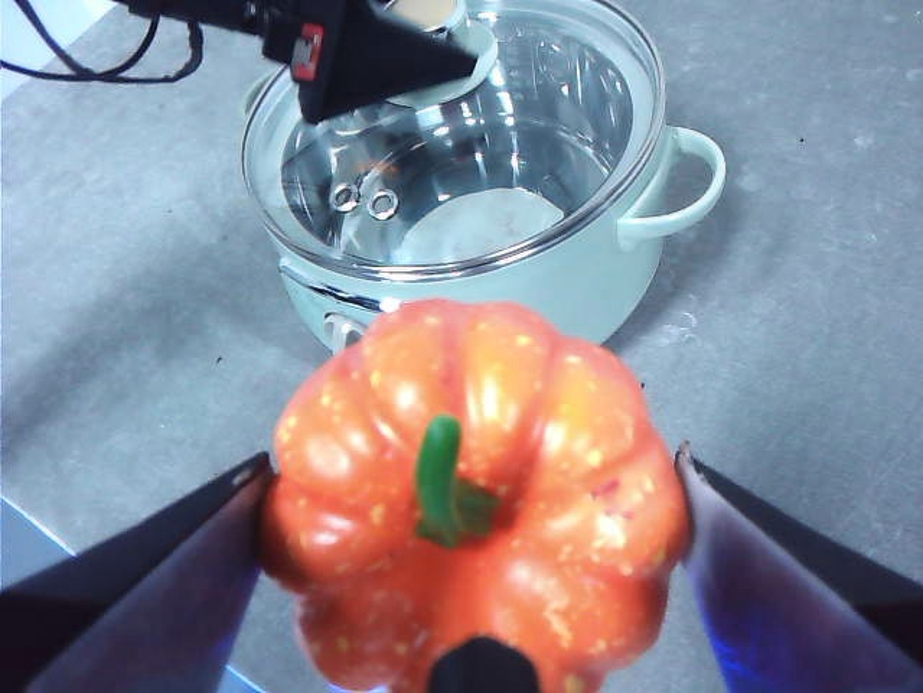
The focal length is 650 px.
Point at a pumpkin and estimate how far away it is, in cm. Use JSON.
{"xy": [476, 491], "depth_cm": 9.8}
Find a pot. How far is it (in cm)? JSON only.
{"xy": [577, 275], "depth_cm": 33.5}
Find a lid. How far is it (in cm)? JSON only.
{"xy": [478, 70], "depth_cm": 35.0}
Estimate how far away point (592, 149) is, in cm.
44.9
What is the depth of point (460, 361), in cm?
10.6
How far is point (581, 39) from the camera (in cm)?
40.7
